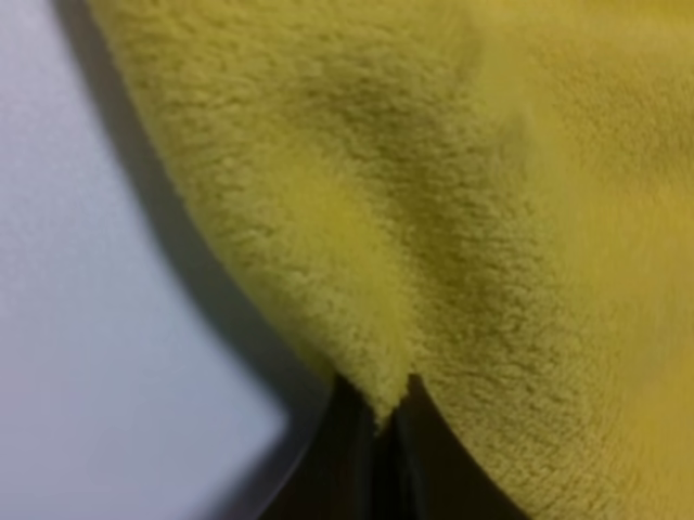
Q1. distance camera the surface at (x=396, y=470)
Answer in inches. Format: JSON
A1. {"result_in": 3.6}

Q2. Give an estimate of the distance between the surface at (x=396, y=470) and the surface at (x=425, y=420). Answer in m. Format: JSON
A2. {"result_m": 0.011}

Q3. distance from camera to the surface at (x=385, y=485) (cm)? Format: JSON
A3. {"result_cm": 9.4}

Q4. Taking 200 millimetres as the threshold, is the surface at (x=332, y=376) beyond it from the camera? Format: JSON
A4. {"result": false}

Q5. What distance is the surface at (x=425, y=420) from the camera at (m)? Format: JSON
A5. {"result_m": 0.099}

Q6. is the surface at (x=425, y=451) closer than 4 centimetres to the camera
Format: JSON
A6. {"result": false}

